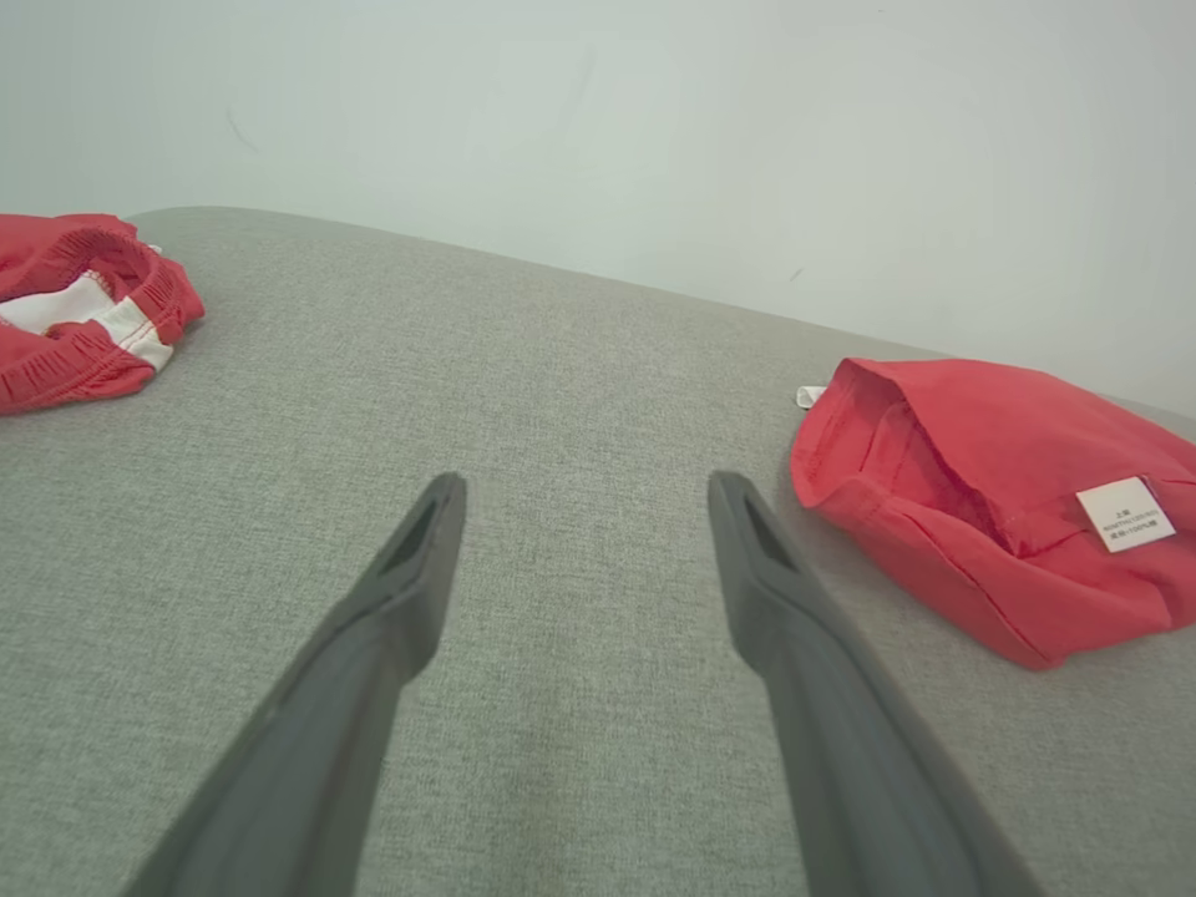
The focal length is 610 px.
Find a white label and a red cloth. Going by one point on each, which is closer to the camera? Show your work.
White label: pixel (1130, 521), depth ~ 25.6 cm
Red cloth: pixel (953, 450), depth ~ 28.5 cm
Comparison: 25.6 < 28.5
Answer: white label
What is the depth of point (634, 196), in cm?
61.9
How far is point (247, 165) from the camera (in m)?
0.596
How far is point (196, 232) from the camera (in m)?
0.408
